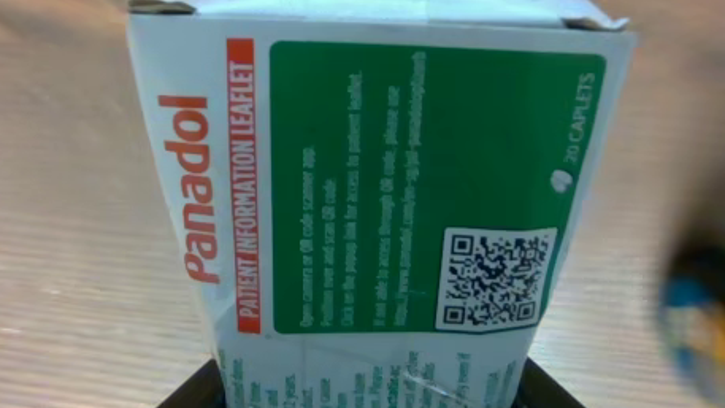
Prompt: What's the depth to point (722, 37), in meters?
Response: 0.172 m

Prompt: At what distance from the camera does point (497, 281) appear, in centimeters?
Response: 6.2 cm

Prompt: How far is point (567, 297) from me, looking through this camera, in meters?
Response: 0.214 m

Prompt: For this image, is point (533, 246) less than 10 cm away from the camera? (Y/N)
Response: Y

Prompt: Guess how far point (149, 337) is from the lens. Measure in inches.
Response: 9.1 in

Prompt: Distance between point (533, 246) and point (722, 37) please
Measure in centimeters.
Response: 16.3 cm

